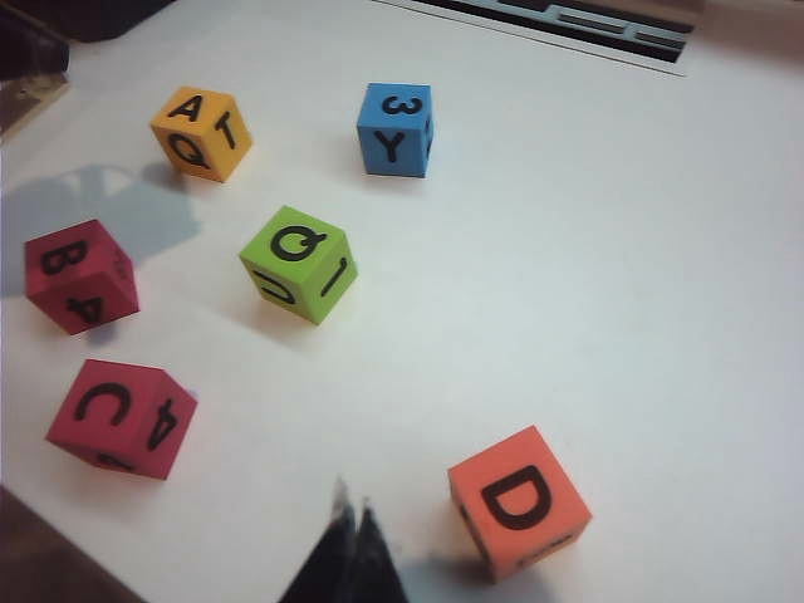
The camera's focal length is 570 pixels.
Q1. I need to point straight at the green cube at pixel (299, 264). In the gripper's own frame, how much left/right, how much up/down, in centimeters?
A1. Go 6.6 centimeters left and 8.9 centimeters down.

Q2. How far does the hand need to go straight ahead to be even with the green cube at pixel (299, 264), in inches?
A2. Close to 10.2 inches.

